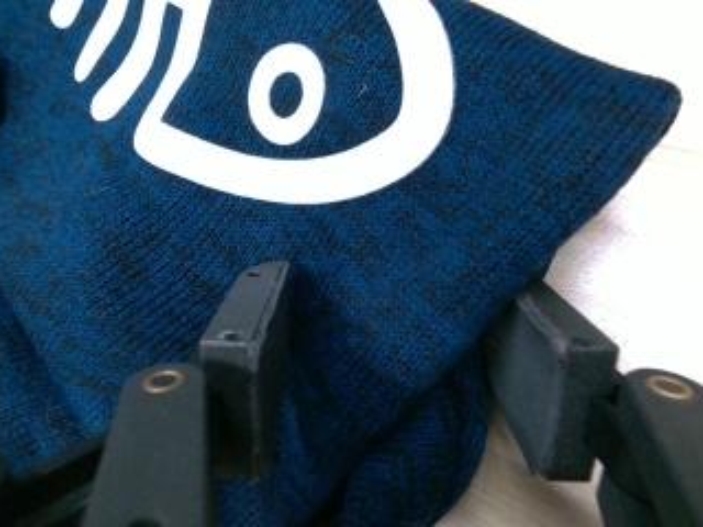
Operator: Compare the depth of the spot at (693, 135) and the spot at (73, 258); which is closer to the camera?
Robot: the spot at (73, 258)
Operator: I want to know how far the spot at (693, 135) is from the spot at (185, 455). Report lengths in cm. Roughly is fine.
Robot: 13 cm
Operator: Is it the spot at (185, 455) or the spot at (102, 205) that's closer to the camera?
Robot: the spot at (185, 455)
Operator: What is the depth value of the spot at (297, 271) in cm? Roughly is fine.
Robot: 9 cm
